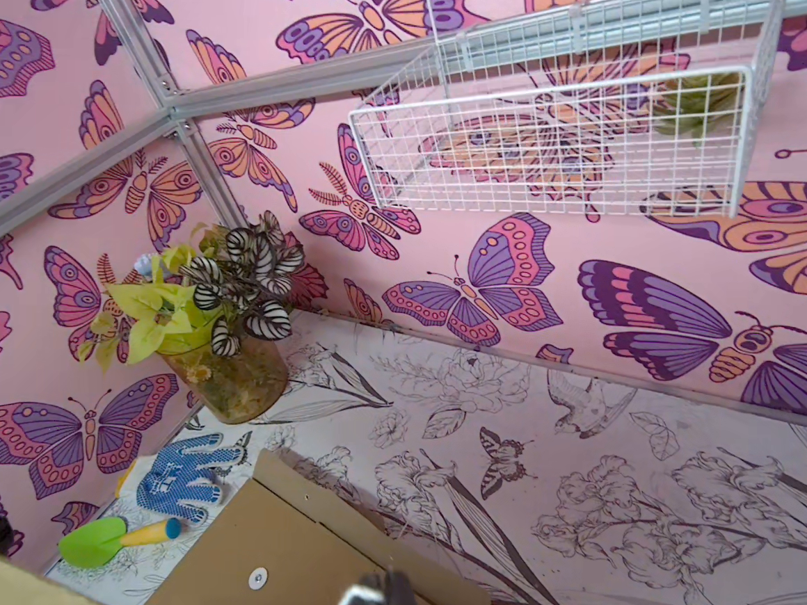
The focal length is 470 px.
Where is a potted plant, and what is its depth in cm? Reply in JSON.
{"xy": [209, 307], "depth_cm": 60.1}
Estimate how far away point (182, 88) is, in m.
0.754
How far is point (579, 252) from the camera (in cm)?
55.3
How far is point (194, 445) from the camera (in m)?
0.767
